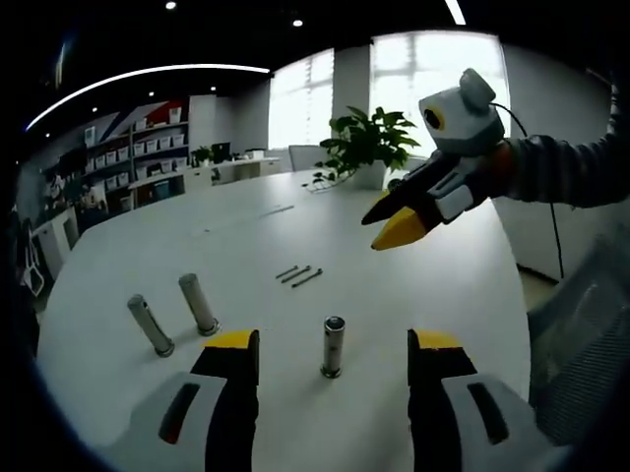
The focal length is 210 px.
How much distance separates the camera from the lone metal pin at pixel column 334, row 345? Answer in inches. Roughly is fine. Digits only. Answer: 5
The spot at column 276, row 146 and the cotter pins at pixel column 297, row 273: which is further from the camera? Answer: spot at column 276, row 146
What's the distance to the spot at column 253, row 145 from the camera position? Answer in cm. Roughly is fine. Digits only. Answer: 448
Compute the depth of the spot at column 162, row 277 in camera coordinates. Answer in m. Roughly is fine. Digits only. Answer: 0.24
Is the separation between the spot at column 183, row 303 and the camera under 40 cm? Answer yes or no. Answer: Yes
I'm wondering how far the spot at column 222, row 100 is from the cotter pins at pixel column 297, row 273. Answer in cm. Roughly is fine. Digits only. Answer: 607
